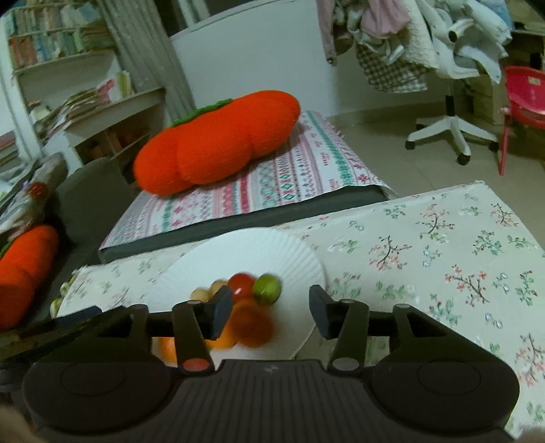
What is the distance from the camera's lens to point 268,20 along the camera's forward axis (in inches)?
50.12

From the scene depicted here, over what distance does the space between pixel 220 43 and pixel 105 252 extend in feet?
5.481

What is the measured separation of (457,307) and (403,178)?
91.4cm

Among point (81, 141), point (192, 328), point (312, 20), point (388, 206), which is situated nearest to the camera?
point (192, 328)

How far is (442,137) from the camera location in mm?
1146

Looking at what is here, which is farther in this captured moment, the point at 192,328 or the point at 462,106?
the point at 462,106

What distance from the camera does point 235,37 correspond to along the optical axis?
1371 mm

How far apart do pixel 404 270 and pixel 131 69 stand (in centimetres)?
207.8

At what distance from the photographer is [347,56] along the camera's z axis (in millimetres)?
1364

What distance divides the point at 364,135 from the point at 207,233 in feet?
4.592

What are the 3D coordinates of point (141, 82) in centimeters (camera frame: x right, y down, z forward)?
(-96.1, -111.0, 147.8)

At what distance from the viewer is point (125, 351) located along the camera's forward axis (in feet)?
0.180

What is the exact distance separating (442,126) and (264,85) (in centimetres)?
119.5

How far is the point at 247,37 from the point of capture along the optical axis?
1365 mm

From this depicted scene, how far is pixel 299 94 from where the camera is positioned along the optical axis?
1596 millimetres

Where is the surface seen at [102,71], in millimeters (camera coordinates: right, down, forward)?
(-1274, -1212, 1319)

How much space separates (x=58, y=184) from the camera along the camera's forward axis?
474 mm

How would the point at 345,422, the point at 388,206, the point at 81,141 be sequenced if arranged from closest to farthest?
the point at 345,422 < the point at 388,206 < the point at 81,141

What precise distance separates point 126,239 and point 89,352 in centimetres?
43.8

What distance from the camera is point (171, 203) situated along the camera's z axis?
1.464 feet

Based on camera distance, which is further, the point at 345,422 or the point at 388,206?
the point at 388,206

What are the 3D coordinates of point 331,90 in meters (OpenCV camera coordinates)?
(0.425, -0.982, 1.545)

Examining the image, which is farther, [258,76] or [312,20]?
[258,76]
